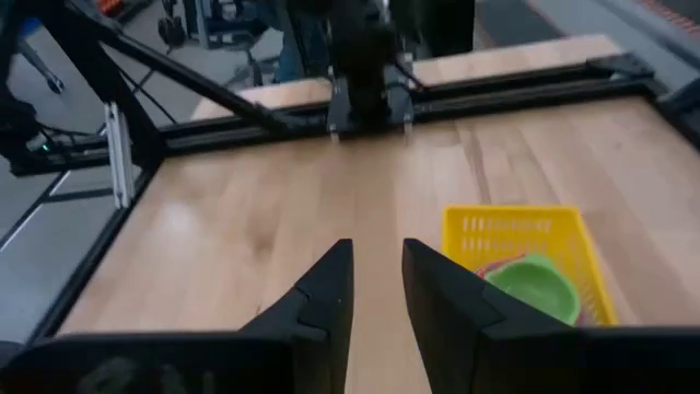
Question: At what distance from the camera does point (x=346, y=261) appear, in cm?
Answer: 8.7

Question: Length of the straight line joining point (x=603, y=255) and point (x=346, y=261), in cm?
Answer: 33.2

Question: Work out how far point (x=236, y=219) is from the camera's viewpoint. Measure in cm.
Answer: 44.4

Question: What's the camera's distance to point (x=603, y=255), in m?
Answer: 0.322

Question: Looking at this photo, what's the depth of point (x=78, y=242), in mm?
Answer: 486

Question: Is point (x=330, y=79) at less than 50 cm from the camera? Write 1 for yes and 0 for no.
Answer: 0

